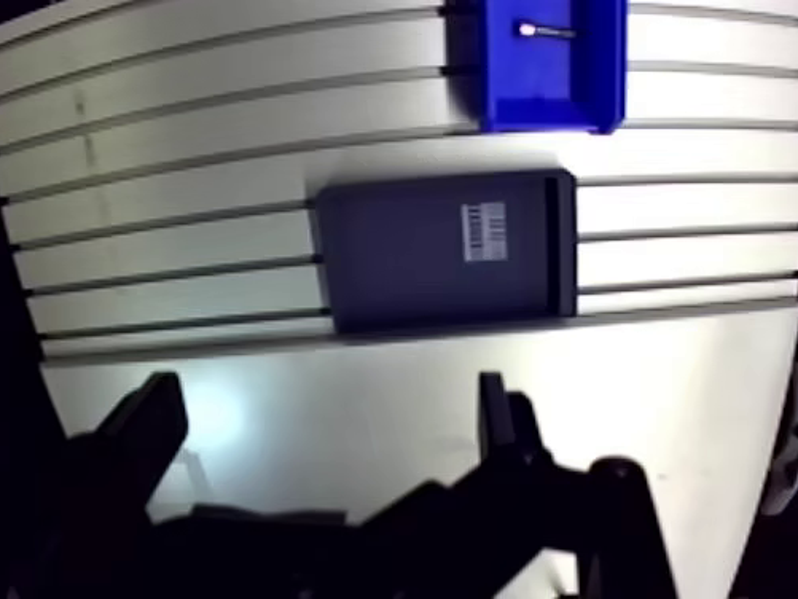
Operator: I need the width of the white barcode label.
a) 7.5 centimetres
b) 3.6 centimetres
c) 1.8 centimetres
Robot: b
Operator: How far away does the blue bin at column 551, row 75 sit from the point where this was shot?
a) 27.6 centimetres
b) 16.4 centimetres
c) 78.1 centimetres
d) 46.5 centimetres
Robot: d
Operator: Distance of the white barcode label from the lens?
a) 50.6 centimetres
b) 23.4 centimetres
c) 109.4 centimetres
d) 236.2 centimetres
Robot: a
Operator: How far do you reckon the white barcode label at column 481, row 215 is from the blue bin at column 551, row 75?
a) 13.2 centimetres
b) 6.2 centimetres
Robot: a
